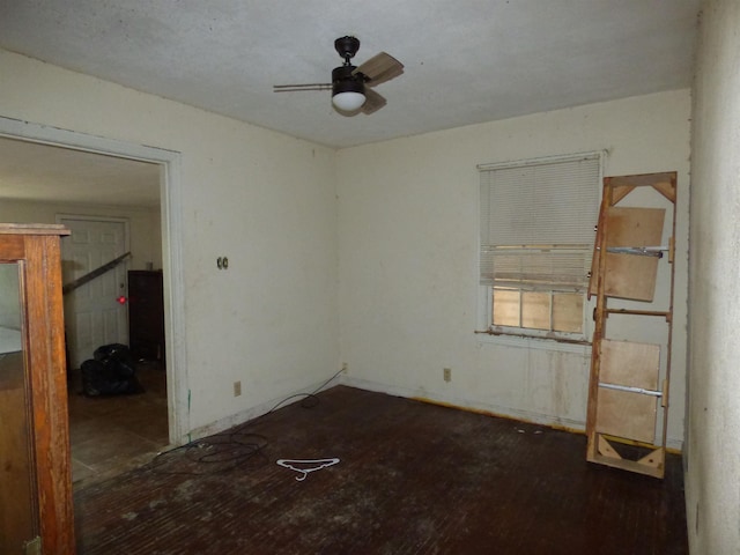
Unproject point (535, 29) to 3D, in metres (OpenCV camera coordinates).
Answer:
(0.84, -1.25, 2.19)

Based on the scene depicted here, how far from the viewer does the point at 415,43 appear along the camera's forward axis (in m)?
2.32

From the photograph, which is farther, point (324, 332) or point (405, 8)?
point (324, 332)

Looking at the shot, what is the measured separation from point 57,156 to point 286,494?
128 inches

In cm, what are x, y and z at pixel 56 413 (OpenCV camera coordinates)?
(-89, 38, 123)

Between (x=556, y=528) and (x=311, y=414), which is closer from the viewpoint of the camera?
(x=556, y=528)

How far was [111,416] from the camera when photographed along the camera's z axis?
3.97 m

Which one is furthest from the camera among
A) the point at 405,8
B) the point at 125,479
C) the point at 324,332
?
the point at 324,332

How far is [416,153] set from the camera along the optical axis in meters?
4.14

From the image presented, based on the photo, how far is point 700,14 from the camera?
79.7 inches

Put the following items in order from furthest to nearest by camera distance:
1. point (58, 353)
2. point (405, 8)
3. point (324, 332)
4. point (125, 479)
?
point (324, 332) > point (125, 479) > point (405, 8) > point (58, 353)

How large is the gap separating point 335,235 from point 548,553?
11.2ft

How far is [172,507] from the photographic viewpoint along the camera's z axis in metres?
2.49

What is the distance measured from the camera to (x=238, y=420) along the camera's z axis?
3.70 meters

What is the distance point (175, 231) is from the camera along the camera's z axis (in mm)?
3217

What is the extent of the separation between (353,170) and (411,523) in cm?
334

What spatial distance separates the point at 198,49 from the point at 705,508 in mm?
3054

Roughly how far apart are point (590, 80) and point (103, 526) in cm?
392

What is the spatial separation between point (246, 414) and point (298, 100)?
2.62 metres

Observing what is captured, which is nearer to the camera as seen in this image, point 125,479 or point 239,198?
point 125,479

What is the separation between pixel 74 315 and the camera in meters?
6.10

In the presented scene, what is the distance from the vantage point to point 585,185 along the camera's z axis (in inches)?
133

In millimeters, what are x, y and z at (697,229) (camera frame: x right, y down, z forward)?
(1616, -237, 2141)
